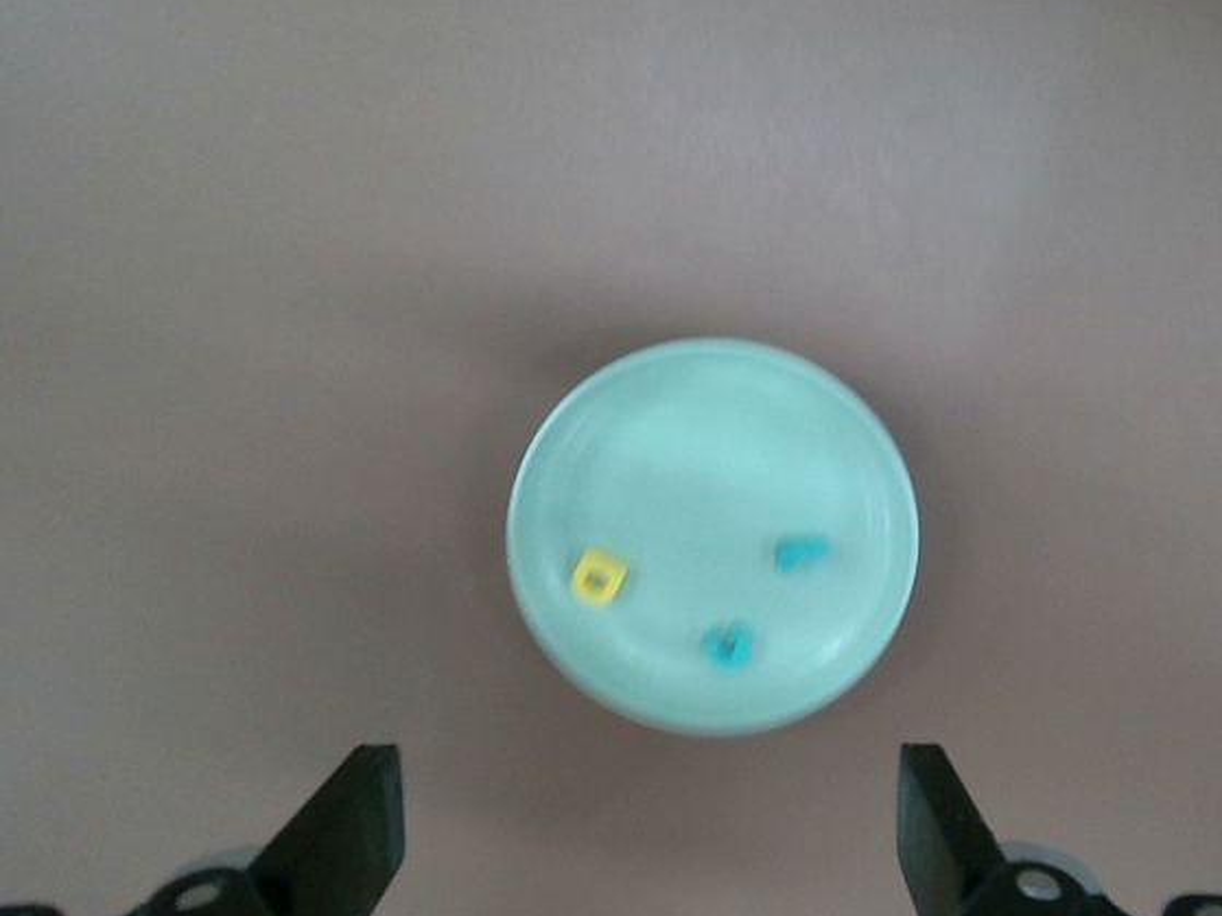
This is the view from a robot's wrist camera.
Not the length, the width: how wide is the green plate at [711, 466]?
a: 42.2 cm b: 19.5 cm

b: 19.5 cm

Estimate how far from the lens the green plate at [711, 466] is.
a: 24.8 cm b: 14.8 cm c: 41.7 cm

c: 41.7 cm

